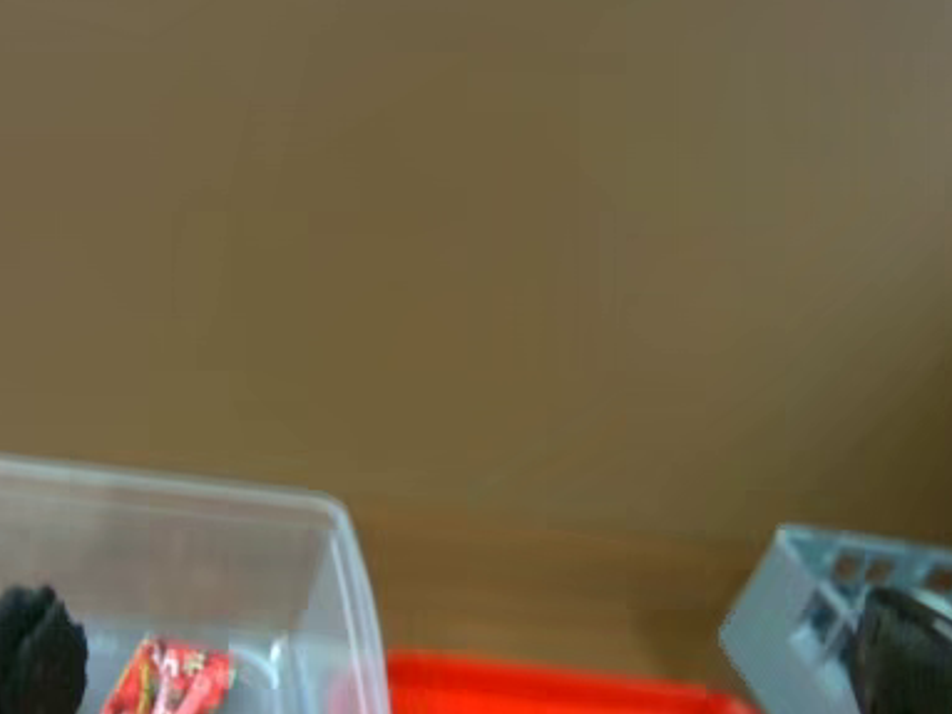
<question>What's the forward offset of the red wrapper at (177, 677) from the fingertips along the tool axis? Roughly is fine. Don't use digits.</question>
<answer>twenty-three centimetres</answer>
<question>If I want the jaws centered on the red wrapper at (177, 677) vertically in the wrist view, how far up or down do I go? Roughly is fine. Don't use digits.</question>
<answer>down: twenty-eight centimetres</answer>
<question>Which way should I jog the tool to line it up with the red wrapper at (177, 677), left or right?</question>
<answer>left</answer>
